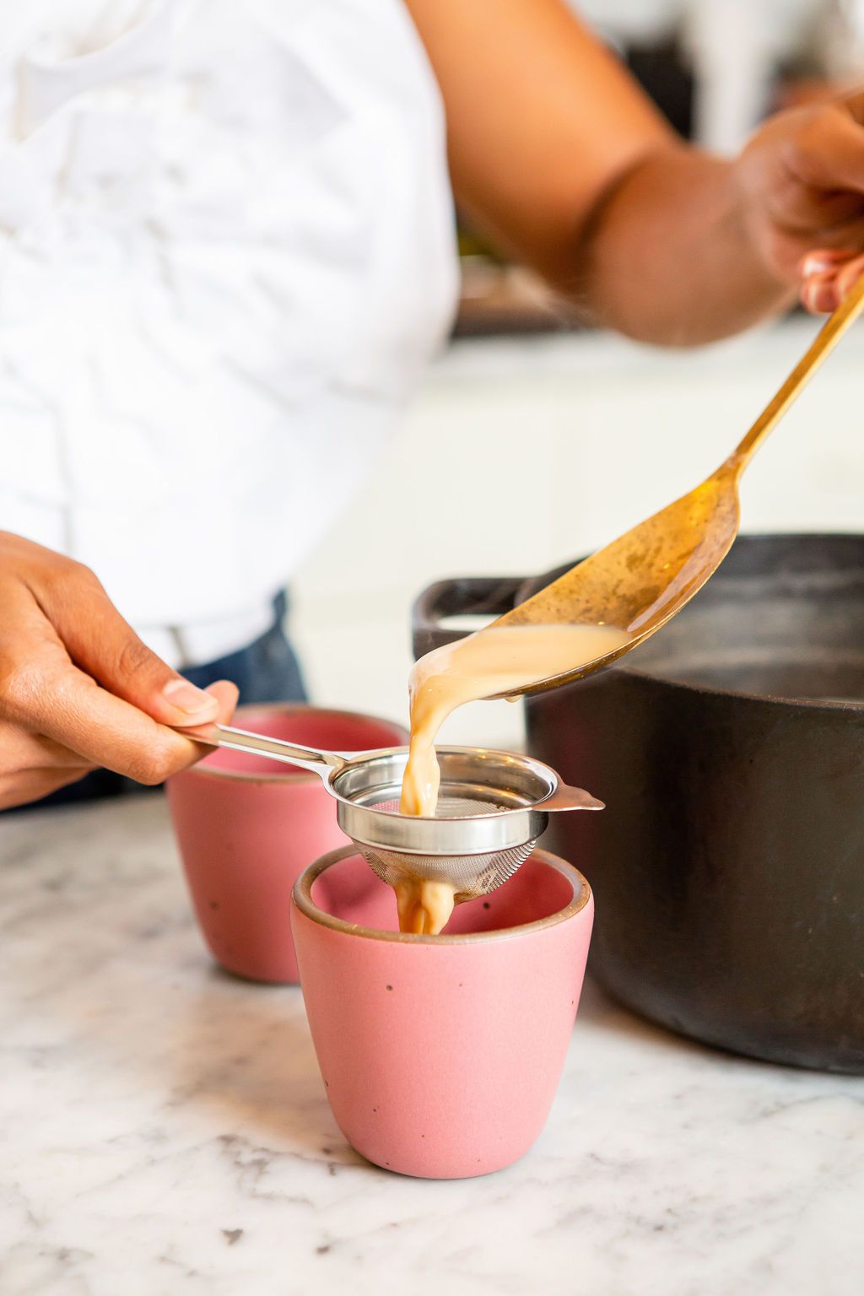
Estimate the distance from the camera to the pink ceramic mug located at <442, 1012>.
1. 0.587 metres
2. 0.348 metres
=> 1. 0.587 metres
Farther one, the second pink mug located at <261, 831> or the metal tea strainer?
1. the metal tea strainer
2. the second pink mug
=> 2. the second pink mug
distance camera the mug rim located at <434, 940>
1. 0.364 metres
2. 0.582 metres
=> 2. 0.582 metres
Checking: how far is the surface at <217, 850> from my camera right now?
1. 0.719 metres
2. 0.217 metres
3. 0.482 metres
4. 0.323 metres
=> 1. 0.719 metres
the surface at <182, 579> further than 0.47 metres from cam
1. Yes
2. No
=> 1. Yes
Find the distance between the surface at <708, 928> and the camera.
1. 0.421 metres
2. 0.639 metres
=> 2. 0.639 metres
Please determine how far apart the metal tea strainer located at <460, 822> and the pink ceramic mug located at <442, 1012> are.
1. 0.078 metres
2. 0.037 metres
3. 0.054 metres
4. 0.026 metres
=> 3. 0.054 metres
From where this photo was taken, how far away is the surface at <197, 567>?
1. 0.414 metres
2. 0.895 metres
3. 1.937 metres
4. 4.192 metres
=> 2. 0.895 metres
